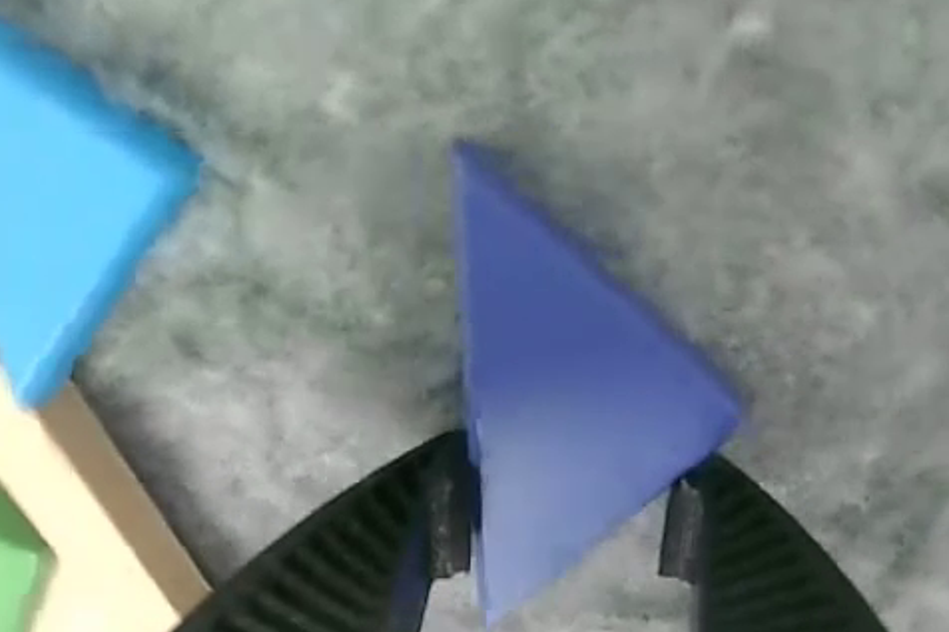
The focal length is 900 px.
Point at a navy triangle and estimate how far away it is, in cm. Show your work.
Location: (569, 385)
Edge pixels: (466, 384), (719, 369)
Apparent span = √((719 - 466)² + (384 - 369)²) = 253 px
Real span ≈ 3.0 cm
Depth = focal length · real span / apparent span = 900 · 3.0 / 253 = 10.7 cm
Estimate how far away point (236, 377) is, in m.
0.12
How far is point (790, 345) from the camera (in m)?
0.11
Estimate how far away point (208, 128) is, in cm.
10.1
